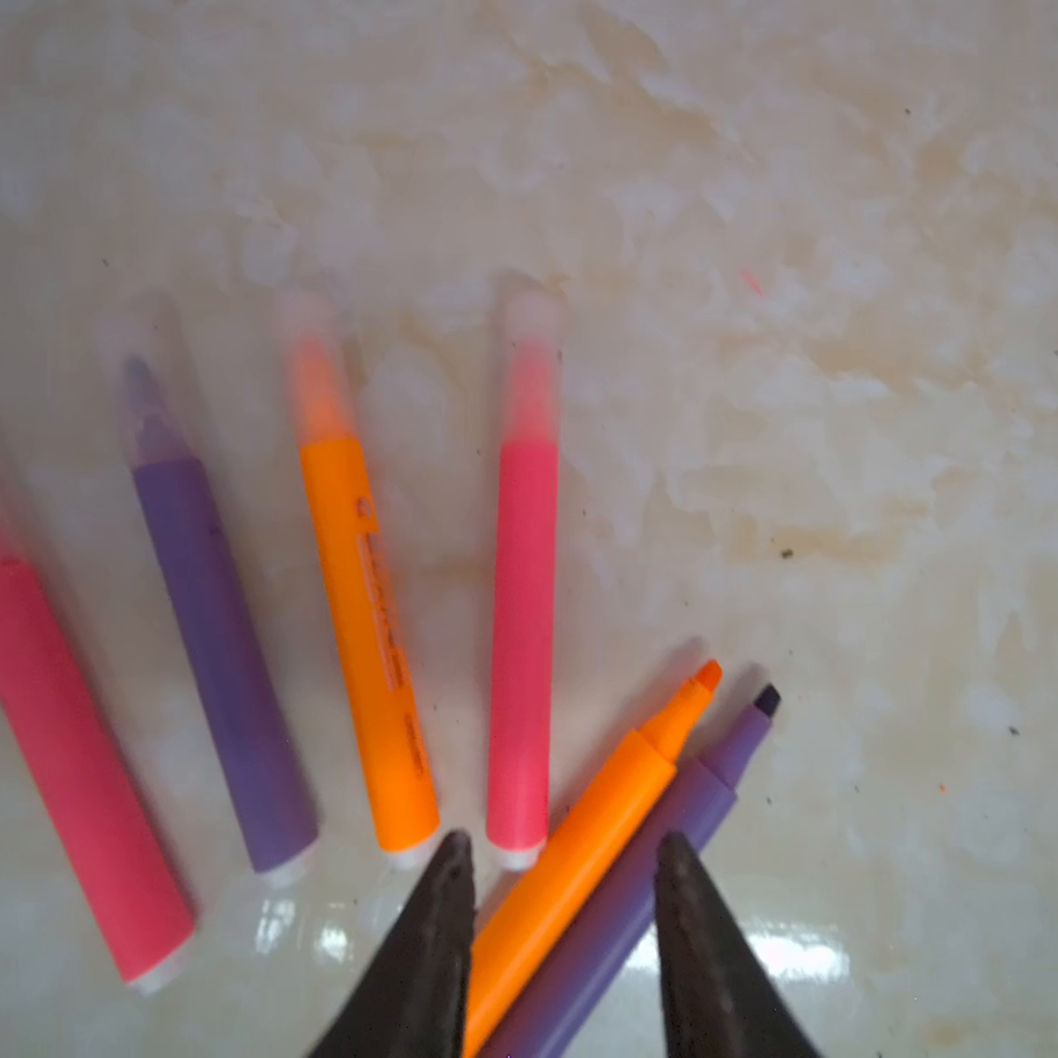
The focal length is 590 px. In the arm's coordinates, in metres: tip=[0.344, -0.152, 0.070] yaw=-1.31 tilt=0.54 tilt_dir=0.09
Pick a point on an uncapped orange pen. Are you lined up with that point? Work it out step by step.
Uncapped orange pen: pixel (597, 825)
Where the gripper would land: (532, 764)
Error right in the image ≈ 0.016 m
Error up in the image ≈ -0.014 m
Image right, in the arm's axes = (cos(yaw), sin(yaw)) = (cos(-1.31), sin(-1.31)) = (0.258, -0.966)
Image up, in the arm's axes = (-sin(yaw), cos(yaw)) = (0.966, 0.258)
Move = error right × image right + error up × image up = 0.016 × (0.258, -0.966) + (-0.014) × (0.966, 0.258) = (-0.009, -0.019) m
Goal = tip + move = (0.344, -0.152) + (-0.009, -0.019) = (0.335, -0.171) m
Distance to move = √((-0.009)² + (-0.019)²) = 0.021 m
Lined up (within 0.02 m)? 0.021 ≥ 0.02, so no
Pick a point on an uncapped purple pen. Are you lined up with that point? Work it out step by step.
Uncapped purple pen: pixel (619, 907)
Where the gripper would land: (532, 764)
Error right in the image ≈ 0.022 m
Error up in the image ≈ -0.033 m
Image right, in the arm's axes = (cos(yaw), sin(yaw)) = (cos(-1.31), sin(-1.31)) = (0.258, -0.966)
Image up, in the arm's axes = (-sin(yaw), cos(yaw)) = (0.966, 0.258)
Move = error right × image right + error up × image up = 0.022 × (0.258, -0.966) + (-0.033) × (0.966, 0.258) = (-0.026, -0.030) m
Goal = tip + move = (0.344, -0.152) + (-0.026, -0.030) = (0.318, -0.182) m
Distance to move = √((-0.026)² + (-0.030)²) = 0.040 m
Lined up (within 0.02 m)? 0.040 ≥ 0.02, so no
